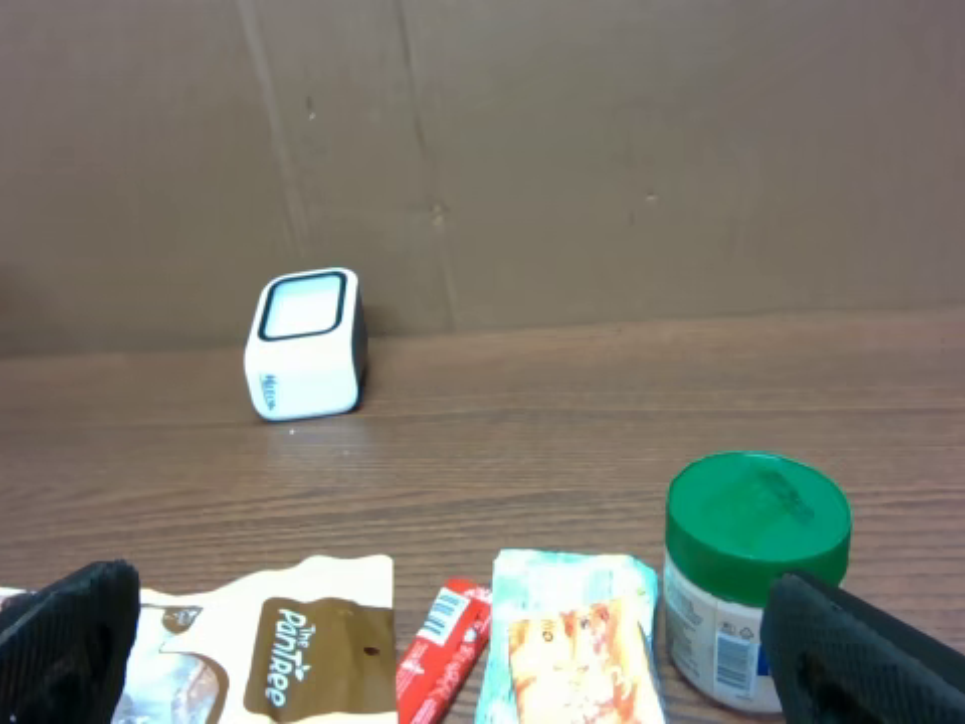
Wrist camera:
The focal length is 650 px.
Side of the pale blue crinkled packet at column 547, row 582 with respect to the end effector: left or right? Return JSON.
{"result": "right"}
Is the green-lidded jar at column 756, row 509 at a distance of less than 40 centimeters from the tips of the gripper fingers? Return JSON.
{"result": true}
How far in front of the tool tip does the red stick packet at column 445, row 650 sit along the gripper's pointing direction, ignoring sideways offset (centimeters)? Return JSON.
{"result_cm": 14.6}
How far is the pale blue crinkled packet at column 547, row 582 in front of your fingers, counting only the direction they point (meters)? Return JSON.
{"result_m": 0.165}
